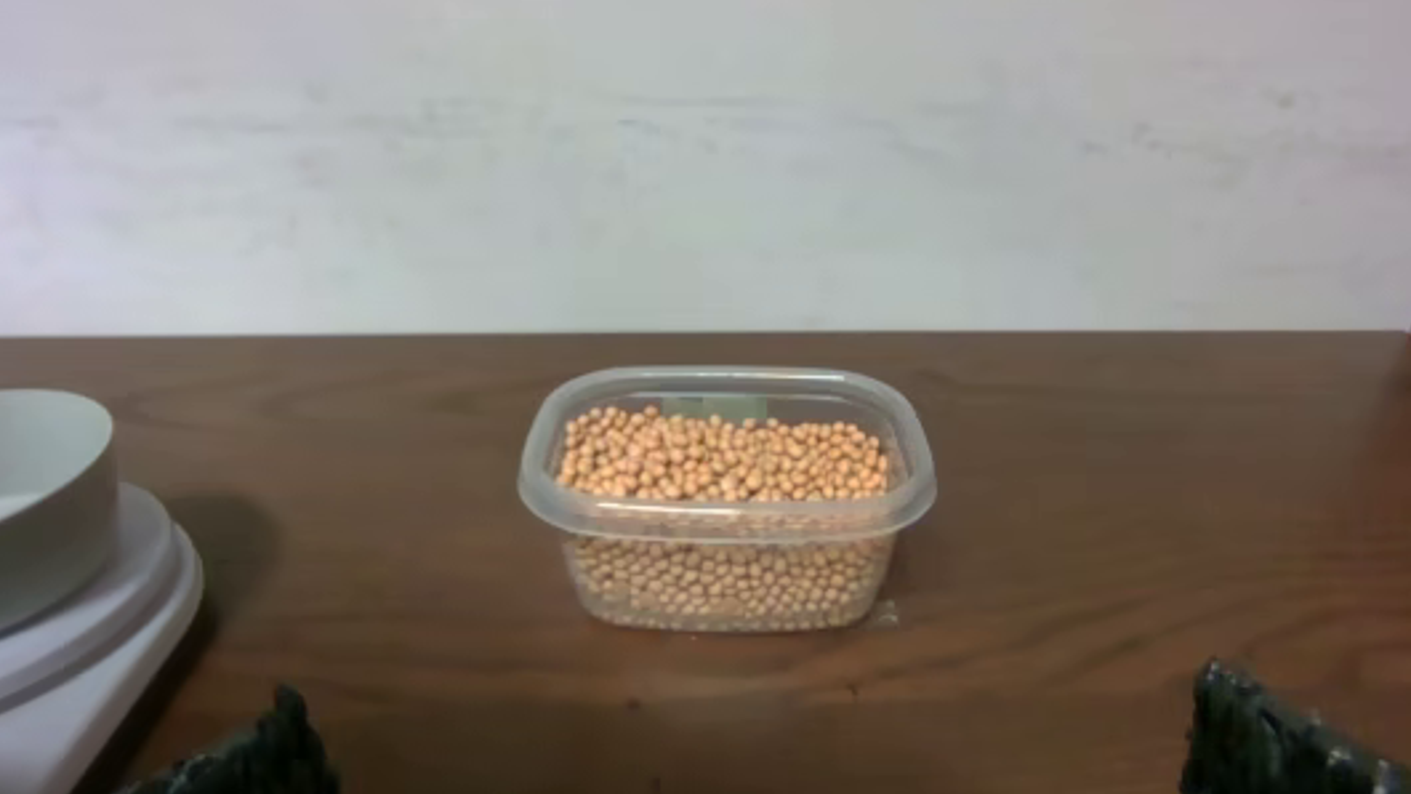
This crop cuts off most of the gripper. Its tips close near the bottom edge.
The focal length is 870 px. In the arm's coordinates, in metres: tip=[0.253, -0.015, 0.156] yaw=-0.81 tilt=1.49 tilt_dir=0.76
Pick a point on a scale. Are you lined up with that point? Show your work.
Scale: pixel (14, 702)
Where the gripper would land if lowered vertically: below the picture
Gap right in the picture ≈ -0.232 m
Gap up in the picture ≈ 0.136 m
Picture right, in the arm's axes = (cos(yaw), sin(yaw)) = (cos(-0.81), sin(-0.81)) = (0.689, -0.724)
Picture up, in the arm's axes = (-sin(yaw), cos(yaw)) = (0.724, 0.689)
Move = gap right * picture right + gap up * picture up = -0.232 * (0.689, -0.724) + 0.136 * (0.724, 0.689) = (-0.061, 0.262) m
New position = tip + move = (0.253, -0.015) + (-0.061, 0.262) = (0.192, 0.247) m
Distance to move = sqrt((-0.061)^2 + 0.262^2) = 0.269 m
Lined up (within 0.02 m)? 0.269 >= 0.02, so no
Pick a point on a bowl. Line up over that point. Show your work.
Bowl: pixel (3, 454)
Where the gripper would land if lowered vertically: below the picture
Gap right in the picture ≈ -0.276 m
Gap up in the picture ≈ 0.216 m
Picture right, in the arm's axes = (cos(yaw), sin(yaw)) = (cos(-0.81), sin(-0.81)) = (0.689, -0.724)
Picture up, in the arm's axes = (-sin(yaw), cos(yaw)) = (0.724, 0.689)
Move = gap right * picture right + gap up * picture up = -0.276 * (0.689, -0.724) + 0.216 * (0.724, 0.689) = (-0.034, 0.349) m
New position = tip + move = (0.253, -0.015) + (-0.034, 0.349) = (0.219, 0.334) m
Distance to move = sqrt((-0.034)^2 + 0.349^2) = 0.351 m
Lined up to begin with (within 0.02 m)? 0.351 >= 0.02, so no
